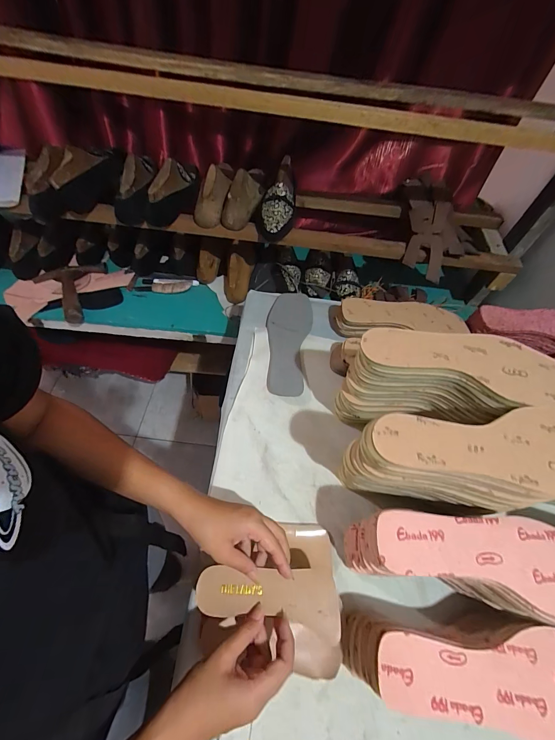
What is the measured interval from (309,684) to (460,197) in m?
1.050

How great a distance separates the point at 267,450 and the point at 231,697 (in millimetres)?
269

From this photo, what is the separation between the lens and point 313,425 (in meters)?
0.522

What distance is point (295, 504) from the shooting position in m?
0.455

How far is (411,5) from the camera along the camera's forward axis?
54.5 cm

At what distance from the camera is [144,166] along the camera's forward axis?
70.1 centimetres

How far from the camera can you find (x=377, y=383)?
39.4 centimetres

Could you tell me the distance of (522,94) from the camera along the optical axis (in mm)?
626

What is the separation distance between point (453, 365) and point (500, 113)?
2.020 ft

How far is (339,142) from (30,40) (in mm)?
600

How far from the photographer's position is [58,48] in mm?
550

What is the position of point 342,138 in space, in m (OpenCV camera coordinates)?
(0.150, -0.536, 0.736)

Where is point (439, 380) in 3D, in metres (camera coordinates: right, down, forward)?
(0.192, 0.013, 0.378)

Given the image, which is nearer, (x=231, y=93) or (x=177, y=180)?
(x=231, y=93)

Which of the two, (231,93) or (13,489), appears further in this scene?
(231,93)

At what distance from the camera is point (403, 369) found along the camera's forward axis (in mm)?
360

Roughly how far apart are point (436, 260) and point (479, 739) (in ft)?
2.474

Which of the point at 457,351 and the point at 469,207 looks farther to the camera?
the point at 469,207

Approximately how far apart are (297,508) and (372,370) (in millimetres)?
227

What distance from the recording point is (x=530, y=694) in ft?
0.985

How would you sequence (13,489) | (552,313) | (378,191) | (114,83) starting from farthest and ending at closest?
(378,191), (552,313), (114,83), (13,489)

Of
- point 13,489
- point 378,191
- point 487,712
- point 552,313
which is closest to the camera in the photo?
point 13,489

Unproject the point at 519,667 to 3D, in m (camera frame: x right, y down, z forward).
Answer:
(0.236, 0.290, 0.311)
